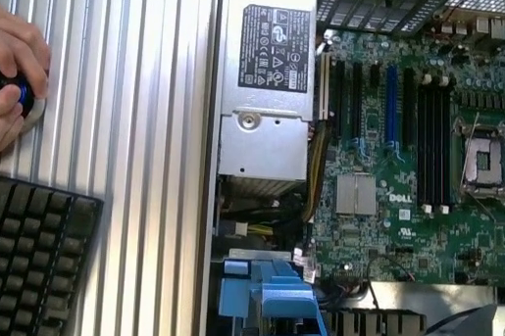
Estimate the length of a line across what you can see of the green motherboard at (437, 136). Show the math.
True span ≈ 28.4 cm
Edges: (432, 283), (442, 39)
Span in pixels = √((442 − 432)² + (283 − 39)²) = 244 px
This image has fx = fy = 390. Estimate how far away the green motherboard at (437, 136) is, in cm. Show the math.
Distance from the camera = focal length × true span / span in pixels = 390 × 28.4 / 244 = 45.4 cm
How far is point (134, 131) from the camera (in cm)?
43.3
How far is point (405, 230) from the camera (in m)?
0.427
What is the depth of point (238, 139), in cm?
27.1
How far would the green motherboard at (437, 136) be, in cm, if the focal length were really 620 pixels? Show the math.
Distance from the camera = focal length × true span / span in pixels = 620 × 28.4 / 244 = 72.2 cm
